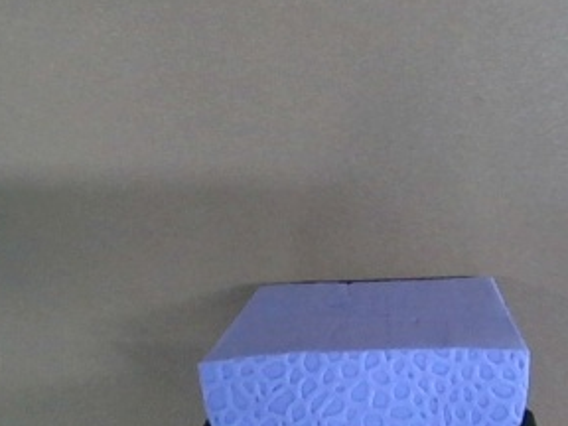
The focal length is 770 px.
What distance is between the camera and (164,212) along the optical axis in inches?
8.41

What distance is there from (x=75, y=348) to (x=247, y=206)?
0.062 metres

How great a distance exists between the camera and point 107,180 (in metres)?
0.216

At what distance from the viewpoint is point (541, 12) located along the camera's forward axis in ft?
0.622

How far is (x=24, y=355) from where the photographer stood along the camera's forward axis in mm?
227

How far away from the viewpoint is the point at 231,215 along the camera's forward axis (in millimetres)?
210

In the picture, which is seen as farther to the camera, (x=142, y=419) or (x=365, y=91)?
(x=142, y=419)

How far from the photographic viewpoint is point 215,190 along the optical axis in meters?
0.210

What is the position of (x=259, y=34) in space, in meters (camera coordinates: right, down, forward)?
(-0.006, -0.047, 0.203)

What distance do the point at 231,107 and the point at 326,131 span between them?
0.026 m

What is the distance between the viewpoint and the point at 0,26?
216 millimetres

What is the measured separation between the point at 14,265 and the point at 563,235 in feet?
0.488

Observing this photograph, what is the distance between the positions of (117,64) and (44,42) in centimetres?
2.0

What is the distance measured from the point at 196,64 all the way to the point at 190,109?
12 mm

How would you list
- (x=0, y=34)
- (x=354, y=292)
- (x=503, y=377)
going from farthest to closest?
(x=0, y=34) > (x=354, y=292) > (x=503, y=377)

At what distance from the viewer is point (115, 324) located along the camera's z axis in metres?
0.220

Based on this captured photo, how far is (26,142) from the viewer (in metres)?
0.219

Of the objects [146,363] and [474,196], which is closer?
[474,196]

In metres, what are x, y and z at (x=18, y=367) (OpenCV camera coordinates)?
(-0.071, 0.042, 0.227)

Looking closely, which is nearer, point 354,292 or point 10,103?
point 354,292

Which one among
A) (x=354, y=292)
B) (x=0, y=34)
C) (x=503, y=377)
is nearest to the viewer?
(x=503, y=377)

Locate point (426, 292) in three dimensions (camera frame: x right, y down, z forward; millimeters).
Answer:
(35, 19, 182)

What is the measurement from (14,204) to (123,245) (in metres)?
0.031
